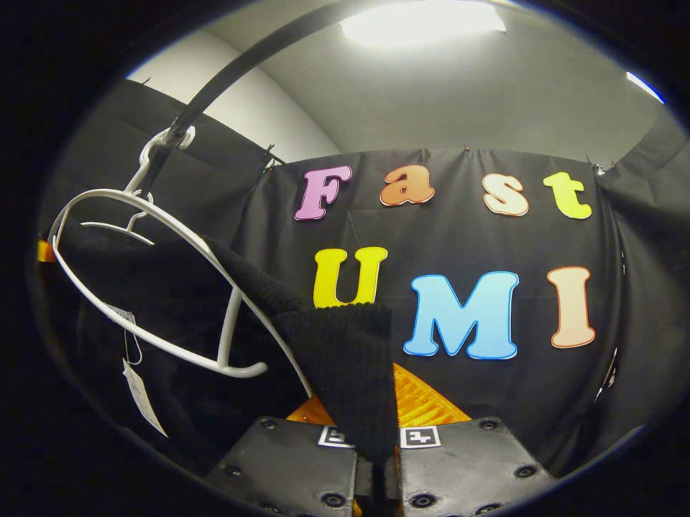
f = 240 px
the surface at (463,230) depth estimate	0.7 m.
the surface at (399,123) range from camera	2.0 m.
straight-line distance the surface at (463,230) to the surface at (391,151)	0.6 m.
